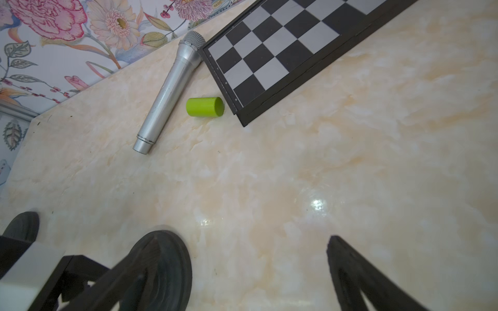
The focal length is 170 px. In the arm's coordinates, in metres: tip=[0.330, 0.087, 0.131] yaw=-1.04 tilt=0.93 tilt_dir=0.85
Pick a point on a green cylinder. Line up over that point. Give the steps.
Green cylinder: at (201, 107)
Where the gripper would land: (284, 238)
Error right in the image ~ -0.114 m
Error up in the image ~ 0.177 m
Image right, in the arm's axes = (cos(yaw), sin(yaw)) = (cos(-1.04), sin(-1.04)) = (0.506, -0.862)
Image up, in the arm's axes = (-sin(yaw), cos(yaw)) = (0.862, 0.506)
Move = error right * image right + error up * image up = -0.114 * (0.506, -0.862) + 0.177 * (0.862, 0.506) = (0.095, 0.188) m
New position = tip + move = (0.330, 0.087) + (0.095, 0.188) = (0.425, 0.275) m
Distance to move = sqrt(0.095**2 + 0.188**2) = 0.211 m
Lined up to begin with (within 0.02 m)? 0.211 >= 0.02, so no
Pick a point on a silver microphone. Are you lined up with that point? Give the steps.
Silver microphone: at (187, 61)
Where the gripper would land: (284, 238)
Error right in the image ~ -0.150 m
Error up in the image ~ 0.277 m
Image right, in the arm's axes = (cos(yaw), sin(yaw)) = (cos(-1.04), sin(-1.04)) = (0.506, -0.862)
Image up, in the arm's axes = (-sin(yaw), cos(yaw)) = (0.862, 0.506)
Move = error right * image right + error up * image up = -0.150 * (0.506, -0.862) + 0.277 * (0.862, 0.506) = (0.163, 0.269) m
New position = tip + move = (0.330, 0.087) + (0.163, 0.269) = (0.493, 0.356) m
Distance to move = sqrt(0.163**2 + 0.269**2) = 0.315 m
Lined up (within 0.02 m)? 0.315 >= 0.02, so no
